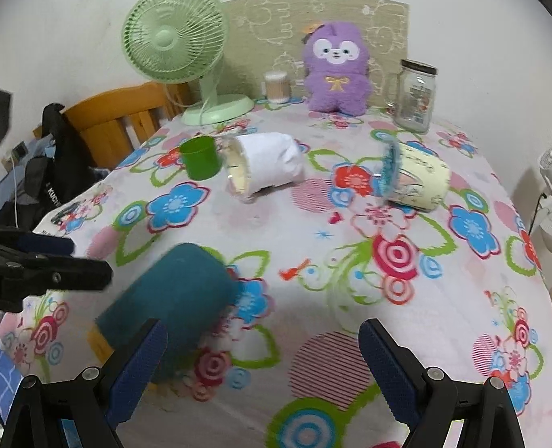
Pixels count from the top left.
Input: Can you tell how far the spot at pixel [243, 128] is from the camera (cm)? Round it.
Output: Roughly 45 centimetres
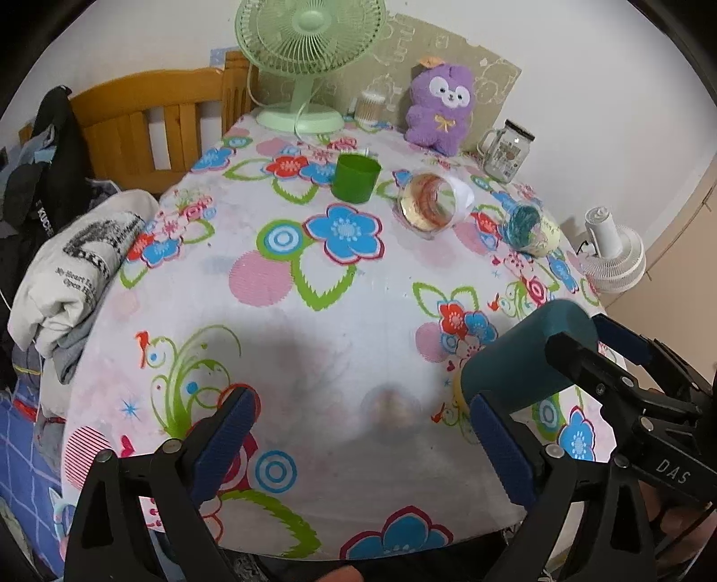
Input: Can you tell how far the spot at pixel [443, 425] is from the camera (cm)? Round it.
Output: Roughly 19 centimetres
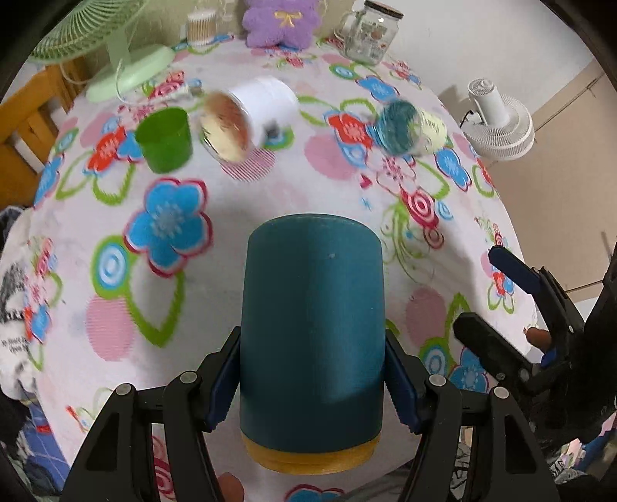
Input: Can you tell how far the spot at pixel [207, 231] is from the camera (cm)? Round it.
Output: Roughly 18 centimetres
